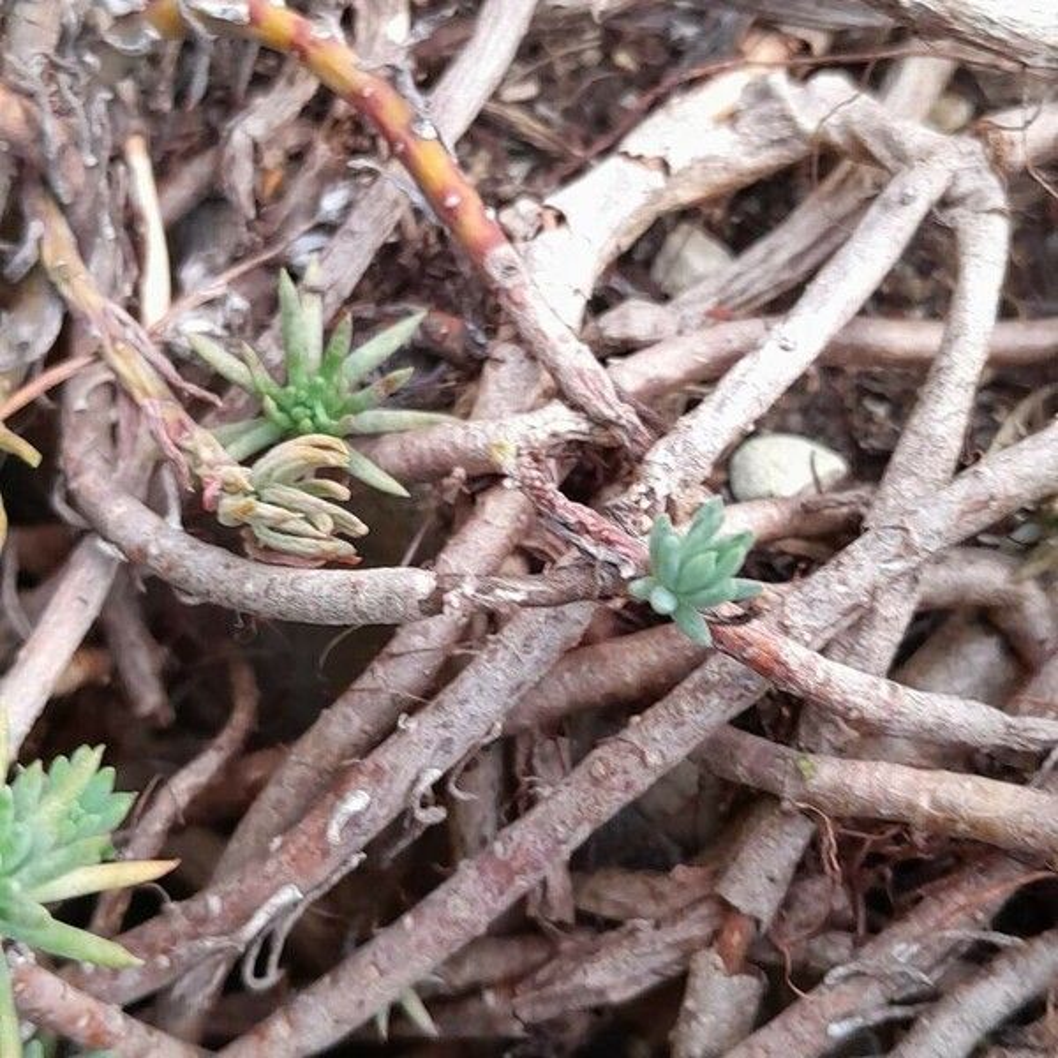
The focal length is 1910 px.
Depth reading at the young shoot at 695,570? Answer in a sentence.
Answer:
From the lens, the young shoot at 695,570 is about 18 cm away.
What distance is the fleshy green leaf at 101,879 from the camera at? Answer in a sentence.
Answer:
From the lens, the fleshy green leaf at 101,879 is about 19 cm away.
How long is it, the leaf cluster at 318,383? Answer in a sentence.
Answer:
The actual length of the leaf cluster at 318,383 is close to 3 cm.
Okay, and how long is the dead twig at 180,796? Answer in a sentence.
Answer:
The estimate for the length of the dead twig at 180,796 is 3 cm.
